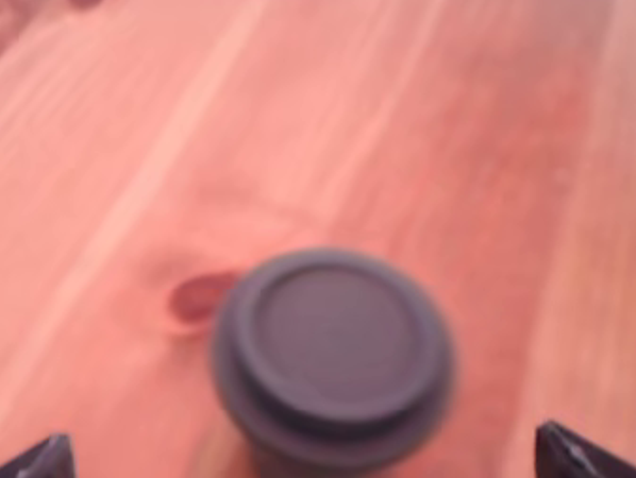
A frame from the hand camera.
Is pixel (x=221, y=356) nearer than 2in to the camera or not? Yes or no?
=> No.
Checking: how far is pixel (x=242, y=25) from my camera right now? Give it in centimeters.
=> 22.4cm.
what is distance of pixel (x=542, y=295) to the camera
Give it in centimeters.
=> 18.1cm.
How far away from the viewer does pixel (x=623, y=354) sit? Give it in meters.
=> 0.174m.
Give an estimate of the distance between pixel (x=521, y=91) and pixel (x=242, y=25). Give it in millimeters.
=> 73mm.
